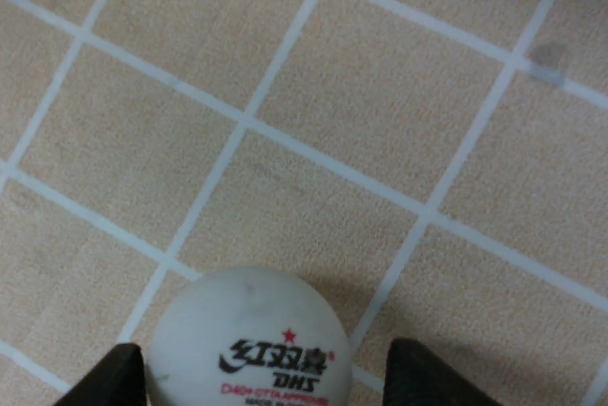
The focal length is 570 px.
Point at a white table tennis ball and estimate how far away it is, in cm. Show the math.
Location: (249, 359)
Endpoints: (146, 359), (351, 359)
Size in pixels = 351 - 146 = 205 px
Physical size ~ 3.6 cm
Depth = focal length * physical size / size in pixels = 570 * 3.6 / 205 = 10.0 cm
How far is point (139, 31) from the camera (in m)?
0.144
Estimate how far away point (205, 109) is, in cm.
14.0
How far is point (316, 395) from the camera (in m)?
0.093
